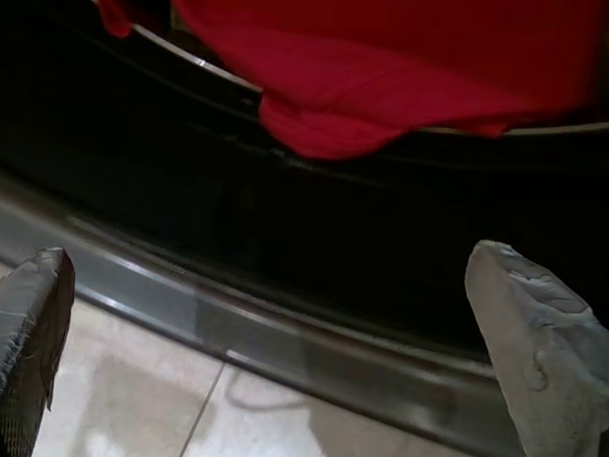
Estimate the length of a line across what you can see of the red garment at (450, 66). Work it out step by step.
Real size ≈ 14.2 cm
Endpoints: (227, 66), (594, 66)
Apparent size = 594 − 227 = 367 px
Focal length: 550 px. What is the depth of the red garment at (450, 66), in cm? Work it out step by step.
Depth = focal length × real size / apparent size = 550 × 14.2 / 367 = 21.3 cm
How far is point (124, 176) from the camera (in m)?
0.26
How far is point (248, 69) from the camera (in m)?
0.24
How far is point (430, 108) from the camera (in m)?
0.21
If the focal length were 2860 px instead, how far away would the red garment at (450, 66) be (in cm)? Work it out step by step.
Depth = focal length × real size / apparent size = 2860 × 14.2 / 367 = 110.7 cm
